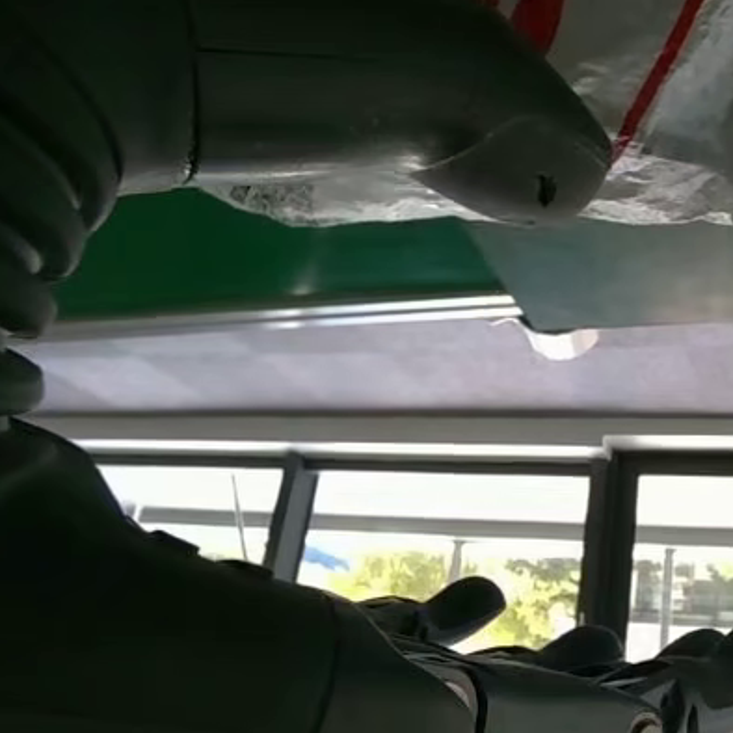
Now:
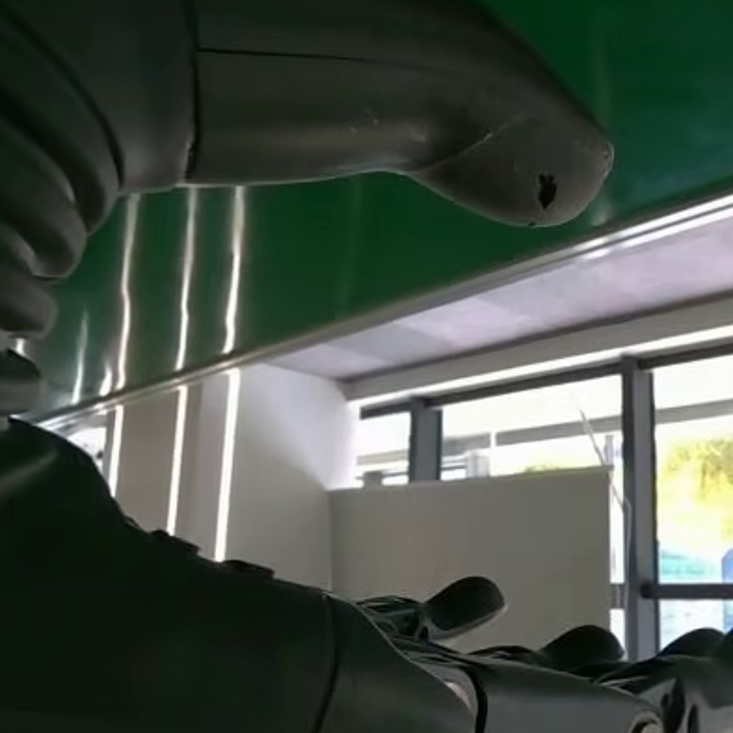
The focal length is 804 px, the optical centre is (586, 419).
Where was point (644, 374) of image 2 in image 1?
[308, 475]
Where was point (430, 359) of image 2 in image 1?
[77, 412]
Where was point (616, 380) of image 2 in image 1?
[278, 475]
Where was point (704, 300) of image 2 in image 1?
[381, 414]
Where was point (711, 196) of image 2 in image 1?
[243, 304]
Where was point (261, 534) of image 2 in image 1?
out of view
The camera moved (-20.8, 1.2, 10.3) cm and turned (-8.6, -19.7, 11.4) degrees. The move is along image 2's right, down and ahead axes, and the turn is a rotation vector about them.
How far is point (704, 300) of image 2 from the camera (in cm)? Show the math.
Match in image 1: (381, 414)
Lens distortion: small
With the camera's turn undone = (381, 414) rotated by (8.6, 19.7, -11.4) degrees = (651, 306)
Disparity in x = 651 - 704 = -53 px
Pixels from centre = 651 - 586 = 65 px
Depth = (focal length × move right - pixels from centre × move ahead) / disparity = (804 × (-20.8) - 65 × 10.3) / (-53) = (-16723.2 - 669.5) / (-53) = -17392.7 / (-53) = 328.2 cm
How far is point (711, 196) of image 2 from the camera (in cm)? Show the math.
Match in image 1: (243, 304)
Lens distortion: small
With the camera's turn undone = (243, 304) rotated by (8.6, 19.7, -11.4) degrees = (506, 233)
Disparity in x = 506 - 711 = -205 px
Pixels from centre = 506 - 586 = -80 px
Depth = (focal length × move right - pixels from centre × move ahead) / disparity = (804 × (-20.8) - (-80) × 10.3) / (-205) = (-16723.2 - (-824)) / (-205) = -15899.2 / (-205) = 77.6 cm
